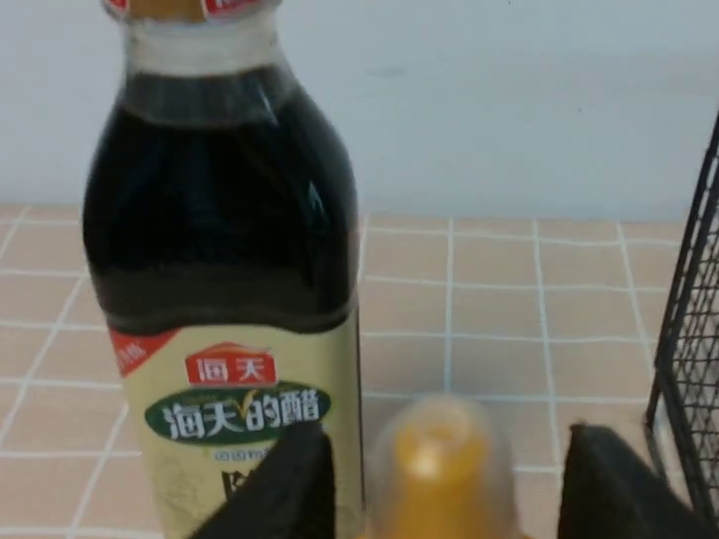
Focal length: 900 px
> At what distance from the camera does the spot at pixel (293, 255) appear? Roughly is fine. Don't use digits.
twenty centimetres
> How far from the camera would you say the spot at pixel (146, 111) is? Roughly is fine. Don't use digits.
nineteen centimetres
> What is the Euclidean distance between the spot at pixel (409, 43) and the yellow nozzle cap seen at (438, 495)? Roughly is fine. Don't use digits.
thirty-nine centimetres
